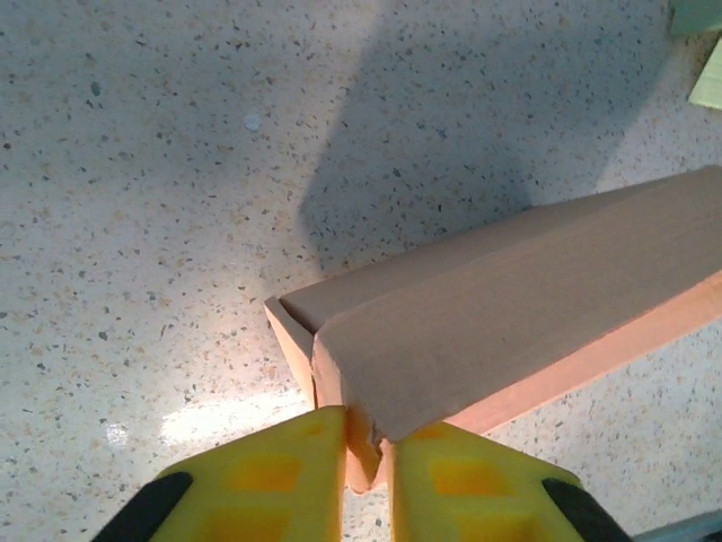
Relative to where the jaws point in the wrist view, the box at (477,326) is 0.7 in up.
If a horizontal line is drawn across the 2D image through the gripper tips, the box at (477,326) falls above it.
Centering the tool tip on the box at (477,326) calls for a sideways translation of 0.9 in right.
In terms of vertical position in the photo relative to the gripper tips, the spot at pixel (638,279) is further up.
